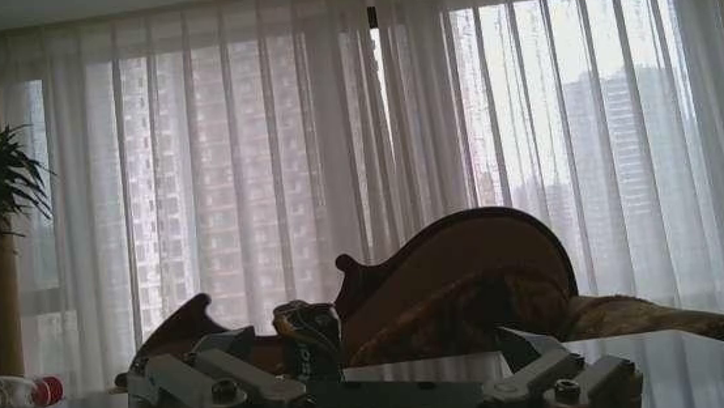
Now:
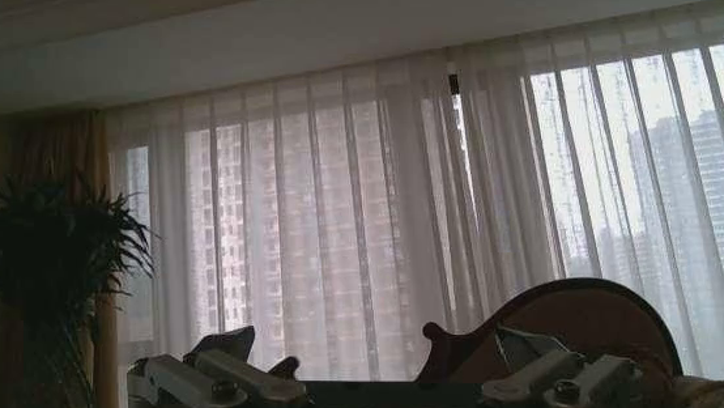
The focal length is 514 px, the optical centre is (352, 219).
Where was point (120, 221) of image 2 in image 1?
[8, 157]
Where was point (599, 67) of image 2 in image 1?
[515, 3]
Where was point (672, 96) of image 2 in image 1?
[582, 34]
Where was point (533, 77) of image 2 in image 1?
[452, 12]
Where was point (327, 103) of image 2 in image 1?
[240, 35]
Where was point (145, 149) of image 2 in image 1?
[39, 82]
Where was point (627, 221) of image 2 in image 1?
[537, 156]
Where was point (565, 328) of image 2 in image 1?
[472, 255]
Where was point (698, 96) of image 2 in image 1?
[606, 34]
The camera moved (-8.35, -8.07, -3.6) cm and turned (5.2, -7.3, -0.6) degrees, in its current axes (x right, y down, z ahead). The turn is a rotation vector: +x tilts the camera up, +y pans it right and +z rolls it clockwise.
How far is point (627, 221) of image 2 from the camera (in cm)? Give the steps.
Match in image 1: (537, 156)
Lens distortion: small
Without the rotation = (537, 156) rotated by (-5.2, 7.3, 0.6) degrees = (614, 203)
Parallax in y = 203 − 221 = -18 px
Pixels from centre = 203 − 219 = -16 px
Depth = (focal length × move down − pixels from centre × move ahead) ÷ parallax = (514 × (-8.07) − (-16) × (-3.6)) ÷ (-18) = (-4147.98 − 57.6) ÷ (-18) = -4205.58 ÷ (-18) = 233.6 cm
